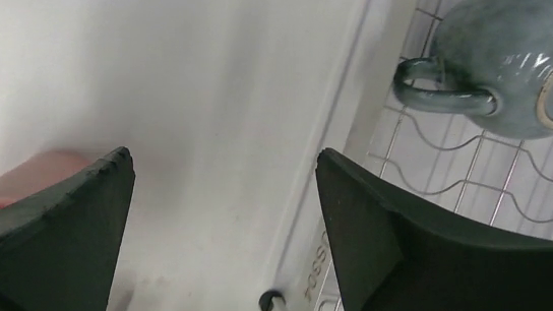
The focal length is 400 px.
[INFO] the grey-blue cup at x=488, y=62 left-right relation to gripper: right
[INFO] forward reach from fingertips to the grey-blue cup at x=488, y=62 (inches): 3.6
